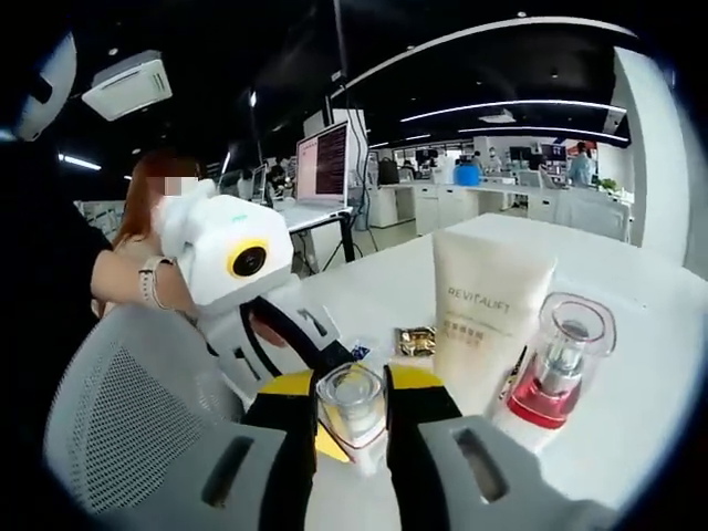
Q1. Of the two, point column 322, row 208 and point column 267, row 262, which one is farther back?
A1. Point column 322, row 208.

Q2. How far does the camera sit from point column 477, row 377?
A2. Roughly 3.8 inches.

Q3. Quick one: depth of point column 240, row 374?
A3. Roughly 4.7 inches.

Q4. What is the depth value of point column 545, row 195?
A4. Roughly 62.7 inches.

Q5. What distance separates point column 477, row 377 from point column 240, row 374?
A5. Roughly 5.3 inches.

Q6. Can you tell if point column 532, row 191 is more than 150 inches away from the camera? (Y/N)
A6. N.

Q7. how far away is point column 465, row 204 from the camera in this shot
A7. Roughly 91.6 inches.

